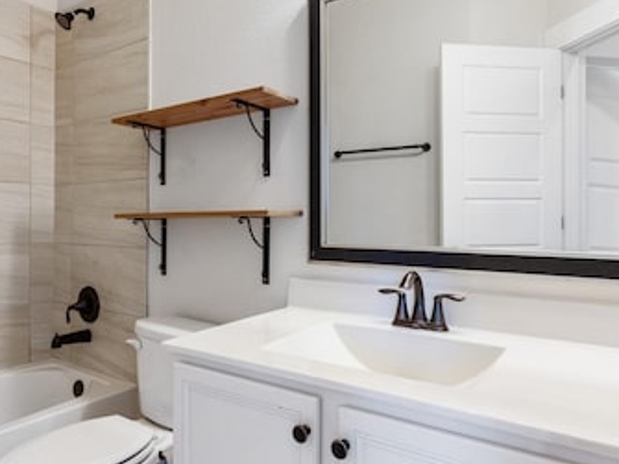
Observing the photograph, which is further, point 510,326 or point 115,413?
point 115,413

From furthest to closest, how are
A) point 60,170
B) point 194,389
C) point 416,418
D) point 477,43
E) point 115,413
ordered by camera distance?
point 60,170
point 115,413
point 477,43
point 194,389
point 416,418

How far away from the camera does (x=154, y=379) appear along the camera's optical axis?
165cm

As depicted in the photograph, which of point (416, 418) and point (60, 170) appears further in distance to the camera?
point (60, 170)

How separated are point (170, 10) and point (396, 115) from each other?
43.7 inches

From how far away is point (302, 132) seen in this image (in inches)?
59.8

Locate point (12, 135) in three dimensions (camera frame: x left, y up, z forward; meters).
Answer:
(1.44, 0.47, 2.20)

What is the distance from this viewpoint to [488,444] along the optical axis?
709 mm

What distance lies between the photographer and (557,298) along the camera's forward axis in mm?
1105

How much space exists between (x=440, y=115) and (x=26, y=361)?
7.33 ft

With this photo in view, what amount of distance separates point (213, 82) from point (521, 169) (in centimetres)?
113

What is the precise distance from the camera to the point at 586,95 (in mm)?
1075

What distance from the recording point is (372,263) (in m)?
1.38

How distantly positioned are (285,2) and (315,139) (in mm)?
494

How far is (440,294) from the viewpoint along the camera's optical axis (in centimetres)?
119

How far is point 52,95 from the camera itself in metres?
2.35

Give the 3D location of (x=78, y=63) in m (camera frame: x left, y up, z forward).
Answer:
(1.14, 0.83, 2.23)

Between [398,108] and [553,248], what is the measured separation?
56 cm

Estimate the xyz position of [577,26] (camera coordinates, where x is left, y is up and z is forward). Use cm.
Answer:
(-62, 48, 108)

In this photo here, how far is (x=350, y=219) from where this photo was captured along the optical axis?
1429mm

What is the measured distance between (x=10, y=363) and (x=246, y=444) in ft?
5.99

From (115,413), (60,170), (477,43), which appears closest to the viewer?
(477,43)

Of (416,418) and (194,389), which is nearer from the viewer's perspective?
(416,418)
